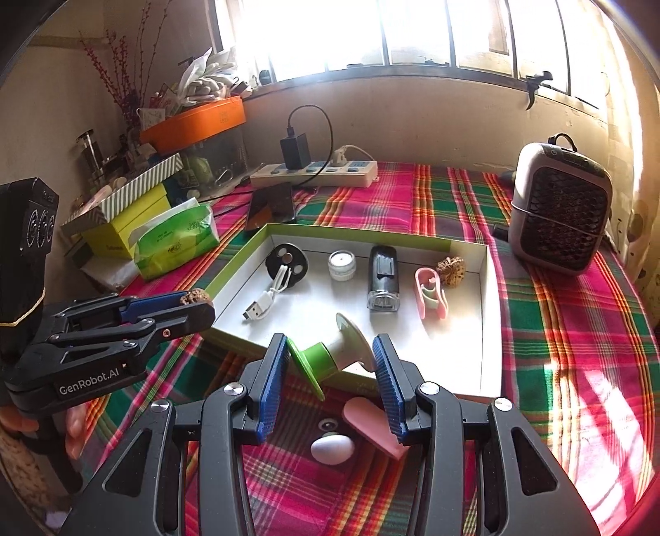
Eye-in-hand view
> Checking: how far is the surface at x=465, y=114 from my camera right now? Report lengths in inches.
The z-distance from the camera to the surface at x=465, y=114 is 15.1 inches.
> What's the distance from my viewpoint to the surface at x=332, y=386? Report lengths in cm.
Measured from the camera, the surface at x=332, y=386 is 16.4 centimeters away.
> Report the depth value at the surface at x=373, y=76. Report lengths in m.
The camera is separated from the surface at x=373, y=76 by 0.405 meters.
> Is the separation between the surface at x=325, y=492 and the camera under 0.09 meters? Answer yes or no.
no
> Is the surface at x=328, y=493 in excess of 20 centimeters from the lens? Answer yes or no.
no
